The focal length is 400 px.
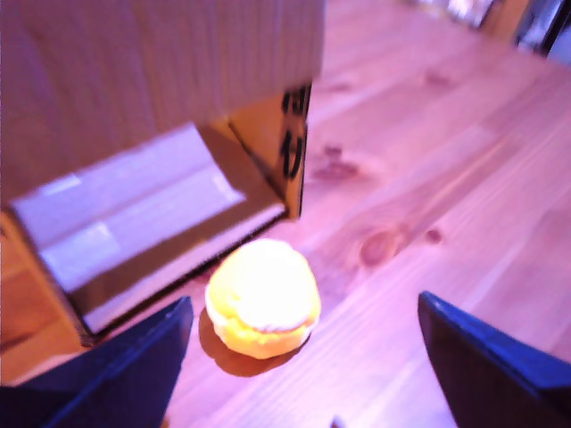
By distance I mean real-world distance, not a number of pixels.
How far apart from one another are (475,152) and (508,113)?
0.242ft

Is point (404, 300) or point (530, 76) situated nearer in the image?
point (404, 300)

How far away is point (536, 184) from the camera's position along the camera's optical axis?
0.287 m

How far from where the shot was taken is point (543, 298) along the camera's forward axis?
225 millimetres

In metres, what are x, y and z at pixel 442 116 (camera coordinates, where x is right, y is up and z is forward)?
(0.131, 0.086, 0.341)

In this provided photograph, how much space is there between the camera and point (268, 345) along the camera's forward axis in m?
0.174

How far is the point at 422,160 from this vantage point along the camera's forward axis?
0.301 metres

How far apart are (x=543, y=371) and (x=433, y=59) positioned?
1.306ft

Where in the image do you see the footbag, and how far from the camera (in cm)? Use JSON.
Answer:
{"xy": [264, 298], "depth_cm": 17.1}

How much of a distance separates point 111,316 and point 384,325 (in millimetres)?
138

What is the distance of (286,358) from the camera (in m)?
0.196

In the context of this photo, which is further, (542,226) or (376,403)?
(542,226)

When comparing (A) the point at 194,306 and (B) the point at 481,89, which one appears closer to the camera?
(A) the point at 194,306

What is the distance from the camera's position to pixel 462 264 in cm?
23.8

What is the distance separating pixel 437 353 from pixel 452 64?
37.3 centimetres

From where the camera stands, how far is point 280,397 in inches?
7.27

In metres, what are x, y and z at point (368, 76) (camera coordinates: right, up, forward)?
(0.076, 0.135, 0.386)

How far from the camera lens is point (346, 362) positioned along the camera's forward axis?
19.6cm
